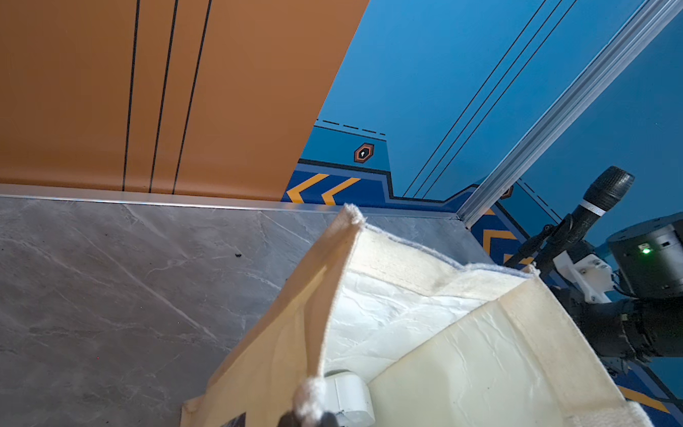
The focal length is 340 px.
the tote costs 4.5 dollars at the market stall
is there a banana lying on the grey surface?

no, there's no banana on the grey surface.

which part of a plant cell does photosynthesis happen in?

the chloroplasts

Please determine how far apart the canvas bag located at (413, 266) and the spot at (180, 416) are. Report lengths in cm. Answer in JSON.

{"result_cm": 29.0}

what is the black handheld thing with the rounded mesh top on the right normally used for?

it's a microphone, used for picking up someone's voice so it can be amplified or recorded.

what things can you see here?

an open fabric bag, a microphone, blue and orange panels, a grey marbled surface

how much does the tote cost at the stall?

4.5 dollars

